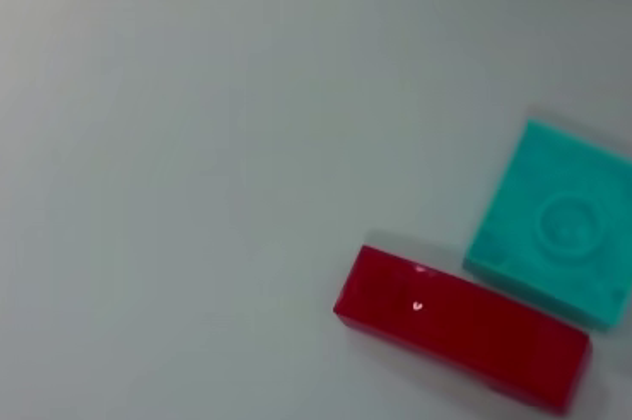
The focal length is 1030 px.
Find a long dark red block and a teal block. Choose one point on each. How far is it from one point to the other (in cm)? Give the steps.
Long dark red block: pixel (526, 354), depth ≈ 19.8 cm
Teal block: pixel (566, 239), depth ≈ 20.3 cm
Offset in the image plane ≈ 2.4 cm
Depth offset = 20.3 − 19.8 = 0.5 cm
Straight-line distance = √(offset in the image plane² + depth offset²) = √(2.4² + 0.5²) = 2.5 cm
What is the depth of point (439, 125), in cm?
22.0
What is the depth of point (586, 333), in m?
0.198
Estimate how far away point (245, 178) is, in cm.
21.9
